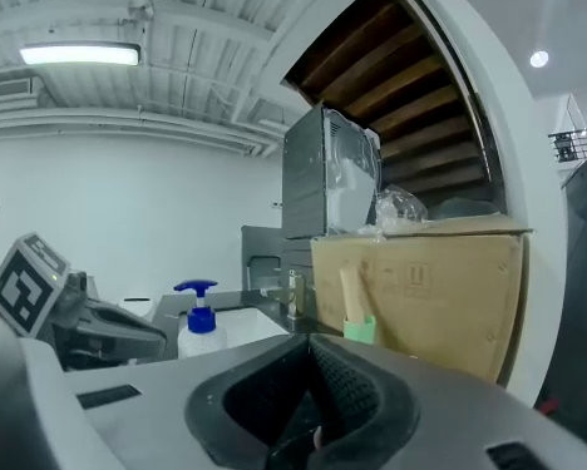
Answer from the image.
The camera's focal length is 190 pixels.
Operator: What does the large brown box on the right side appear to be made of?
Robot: Cardboard
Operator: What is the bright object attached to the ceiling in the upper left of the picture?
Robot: A rectangular light fixture
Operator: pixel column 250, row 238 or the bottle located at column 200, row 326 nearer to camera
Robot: the bottle located at column 200, row 326
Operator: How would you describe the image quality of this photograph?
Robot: The image is somewhat soft and shows strong wide-angle distortion.
